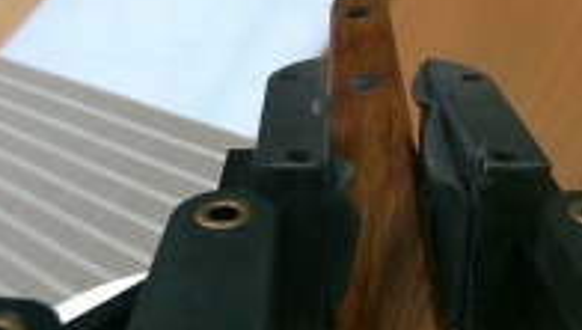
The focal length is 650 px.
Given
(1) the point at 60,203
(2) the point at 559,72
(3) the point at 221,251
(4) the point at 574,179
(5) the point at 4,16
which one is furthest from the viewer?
(5) the point at 4,16

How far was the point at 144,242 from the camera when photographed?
0.263m

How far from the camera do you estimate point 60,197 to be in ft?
0.976

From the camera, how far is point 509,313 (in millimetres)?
81

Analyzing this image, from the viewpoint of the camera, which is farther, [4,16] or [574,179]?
[4,16]

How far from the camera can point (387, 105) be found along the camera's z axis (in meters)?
0.106

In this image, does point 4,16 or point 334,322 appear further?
point 4,16

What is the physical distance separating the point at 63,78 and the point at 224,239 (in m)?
0.308

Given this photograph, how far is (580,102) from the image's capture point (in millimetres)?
217

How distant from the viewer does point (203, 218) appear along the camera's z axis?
0.073 metres

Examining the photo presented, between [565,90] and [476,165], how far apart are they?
167 millimetres

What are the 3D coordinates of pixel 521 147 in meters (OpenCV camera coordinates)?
(0.028, -0.002, 0.077)

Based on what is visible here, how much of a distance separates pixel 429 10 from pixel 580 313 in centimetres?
22.4

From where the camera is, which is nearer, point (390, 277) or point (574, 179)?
point (390, 277)

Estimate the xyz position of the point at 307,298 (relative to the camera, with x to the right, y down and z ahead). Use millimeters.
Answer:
(2, 16, 79)

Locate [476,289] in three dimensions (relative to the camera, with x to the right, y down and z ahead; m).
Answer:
(0.023, 0.016, 0.079)

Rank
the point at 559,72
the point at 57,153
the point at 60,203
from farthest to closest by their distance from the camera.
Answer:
the point at 57,153, the point at 60,203, the point at 559,72

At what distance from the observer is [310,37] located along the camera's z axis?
0.969 ft

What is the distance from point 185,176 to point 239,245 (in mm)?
211

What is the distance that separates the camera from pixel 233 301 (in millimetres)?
61

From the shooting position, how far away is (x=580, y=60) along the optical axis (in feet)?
0.742

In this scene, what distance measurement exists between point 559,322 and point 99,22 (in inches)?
13.51
